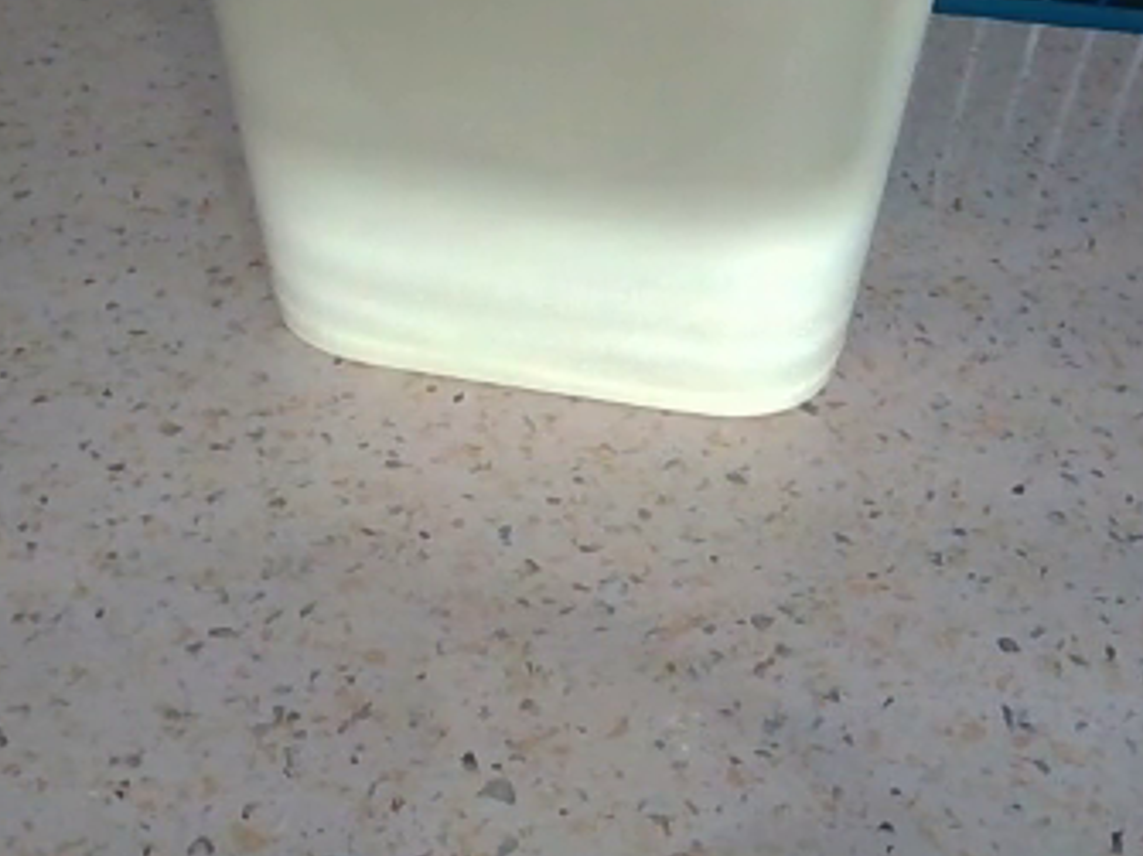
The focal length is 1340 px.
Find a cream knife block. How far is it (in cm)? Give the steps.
Position in the image: (571, 35)
Edge pixels: (230, 71), (912, 71)
Span in pixels = 912 − 230 = 682 px
Physical span ≈ 11.6 cm
Distance from the camera = focal length × physical span ÷ span in pixels = 1340 × 11.6 ÷ 682 = 22.8 cm
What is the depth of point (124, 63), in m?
0.34
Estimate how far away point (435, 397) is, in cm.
26.1
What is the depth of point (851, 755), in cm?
21.2
